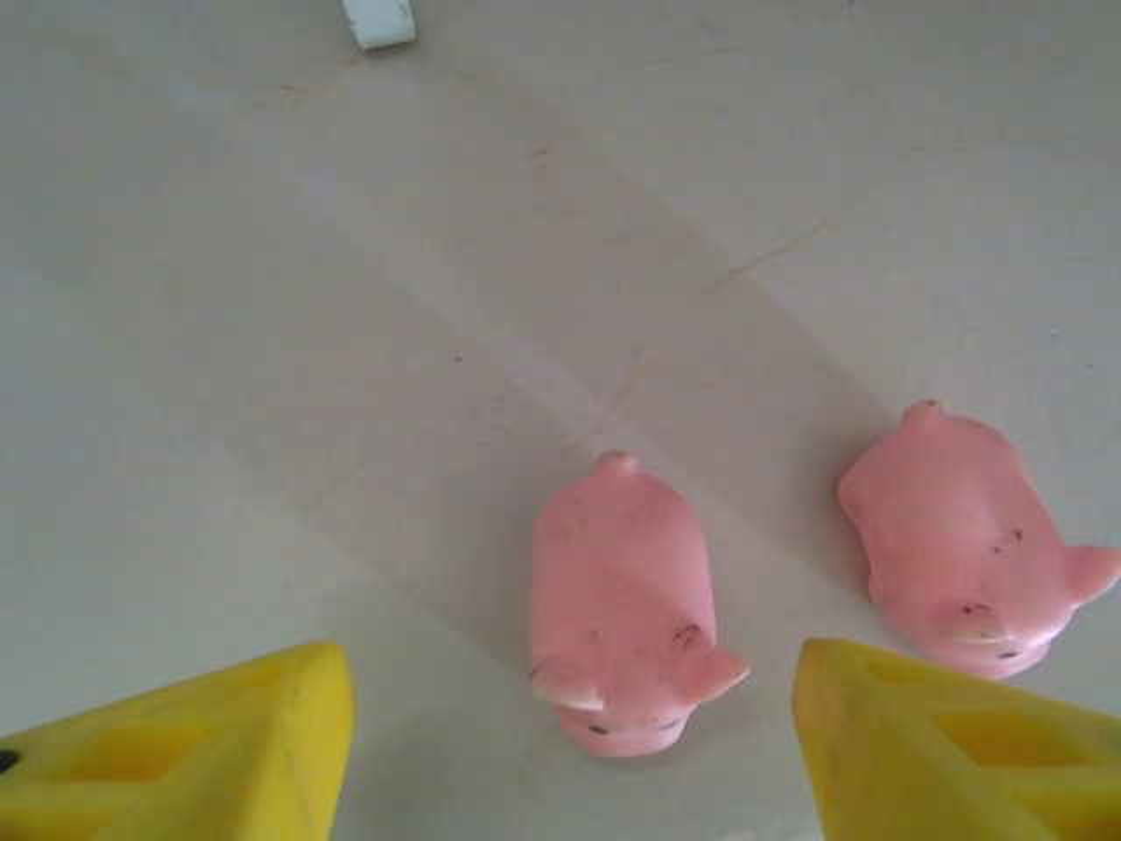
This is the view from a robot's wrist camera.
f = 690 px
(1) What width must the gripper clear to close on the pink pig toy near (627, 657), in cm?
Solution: 3.0 cm
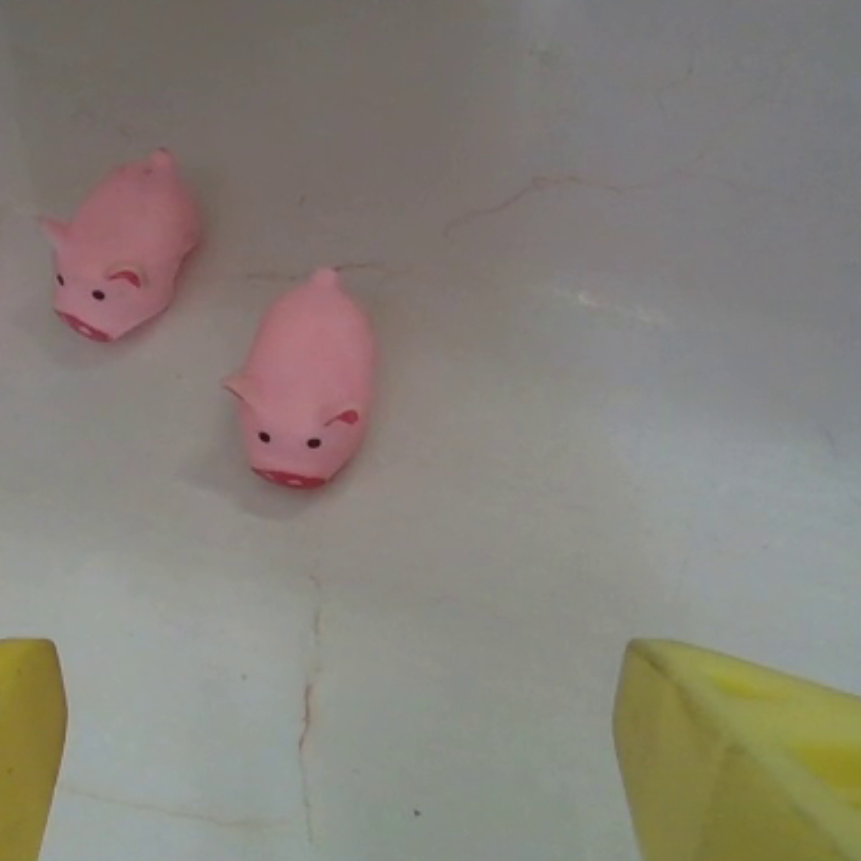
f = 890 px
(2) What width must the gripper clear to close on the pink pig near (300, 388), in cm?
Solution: 3.0 cm
